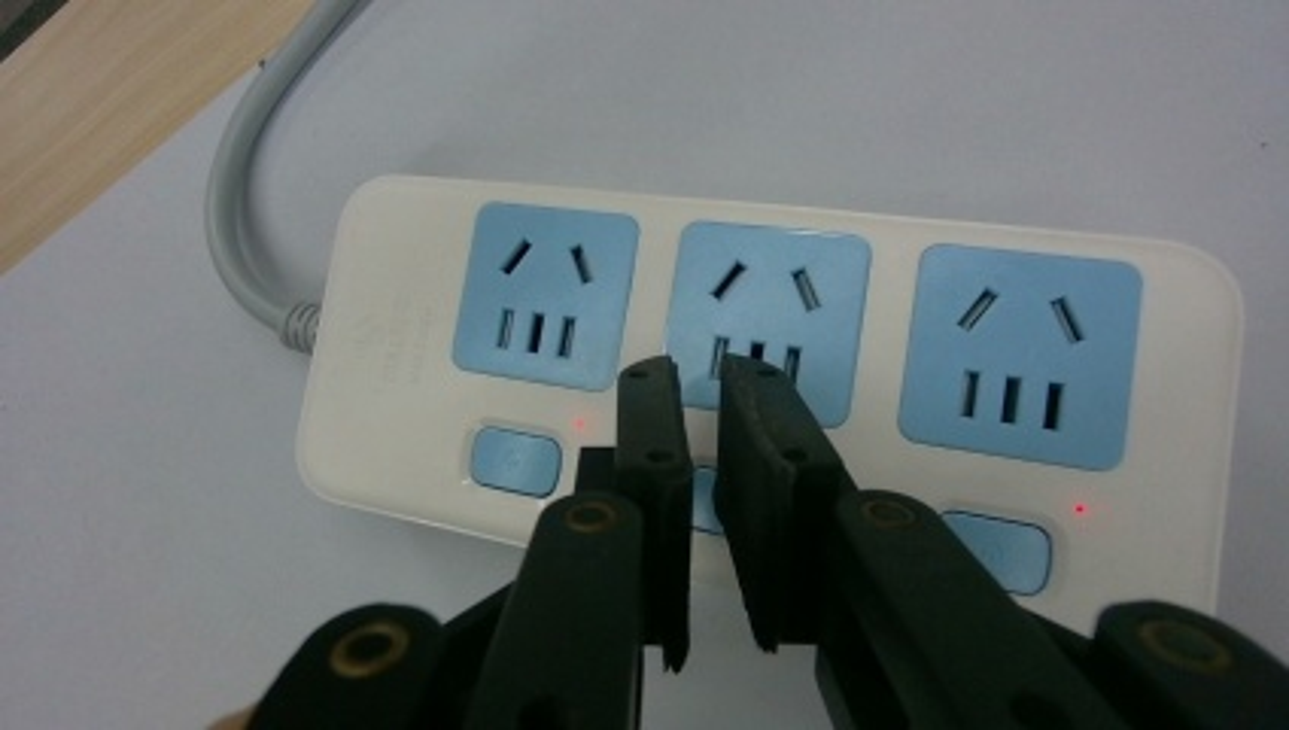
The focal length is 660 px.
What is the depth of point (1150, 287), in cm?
10.4
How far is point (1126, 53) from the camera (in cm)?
13.7
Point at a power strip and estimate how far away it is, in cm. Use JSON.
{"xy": [1007, 357], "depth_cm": 10.7}
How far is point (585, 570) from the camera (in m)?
0.06
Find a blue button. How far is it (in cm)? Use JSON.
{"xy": [512, 457], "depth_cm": 12.5}
